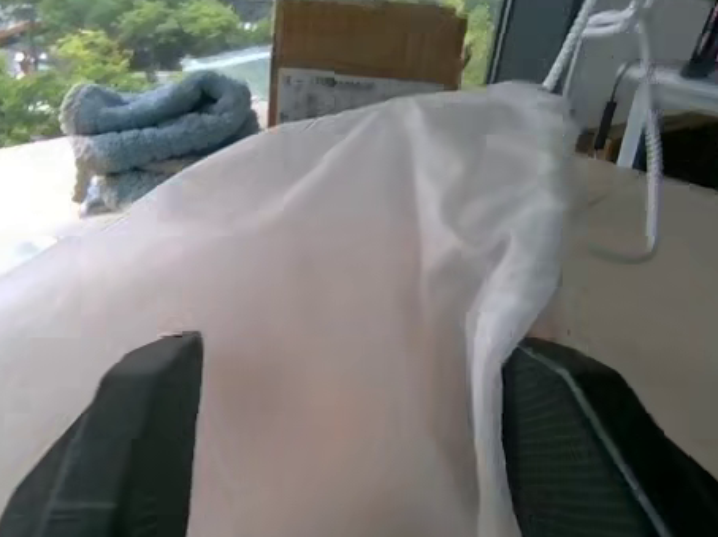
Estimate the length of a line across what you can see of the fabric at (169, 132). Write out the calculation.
Physical span ≈ 11.3 cm
Edge pixels: (75, 150), (256, 116)
Apparent span = √((256 - 75)² + (150 - 116)²) = 184 px
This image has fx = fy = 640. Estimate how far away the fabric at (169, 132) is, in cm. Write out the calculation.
Depth = focal length × physical span / apparent span = 640 × 11.3 / 184 = 39.3 cm
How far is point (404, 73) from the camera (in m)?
0.433
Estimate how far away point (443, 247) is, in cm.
12.8
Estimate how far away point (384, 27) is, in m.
0.422
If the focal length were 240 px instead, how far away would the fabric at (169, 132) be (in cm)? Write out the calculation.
Depth = focal length × physical span / apparent span = 240 × 11.3 / 184 = 14.7 cm
